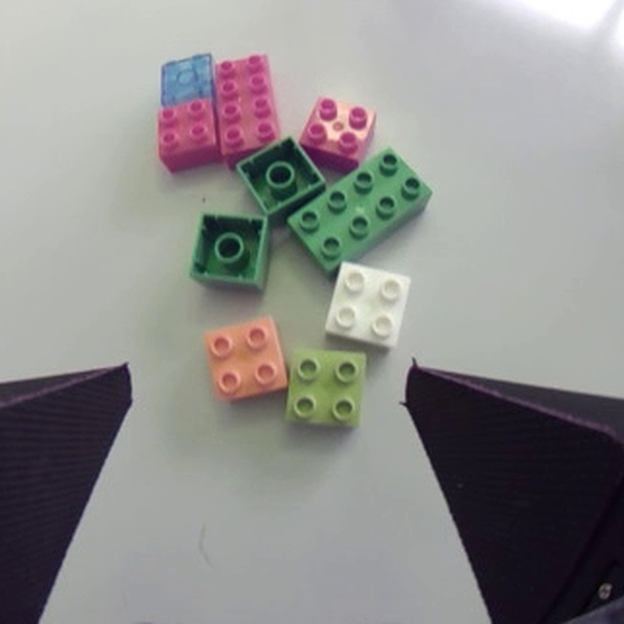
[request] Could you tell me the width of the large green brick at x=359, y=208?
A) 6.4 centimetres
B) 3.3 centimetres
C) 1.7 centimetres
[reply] B
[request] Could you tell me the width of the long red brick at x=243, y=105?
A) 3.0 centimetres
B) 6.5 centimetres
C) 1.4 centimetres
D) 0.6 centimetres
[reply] A
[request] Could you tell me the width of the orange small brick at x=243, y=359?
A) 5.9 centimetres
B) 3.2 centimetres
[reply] B
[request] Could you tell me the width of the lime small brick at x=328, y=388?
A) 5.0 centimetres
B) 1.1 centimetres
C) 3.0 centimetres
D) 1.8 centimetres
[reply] C
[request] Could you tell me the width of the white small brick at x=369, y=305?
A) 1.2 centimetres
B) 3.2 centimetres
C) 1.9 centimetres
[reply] B
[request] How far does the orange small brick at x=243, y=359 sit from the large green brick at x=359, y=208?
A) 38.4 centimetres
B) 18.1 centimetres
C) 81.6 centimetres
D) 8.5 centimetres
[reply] D
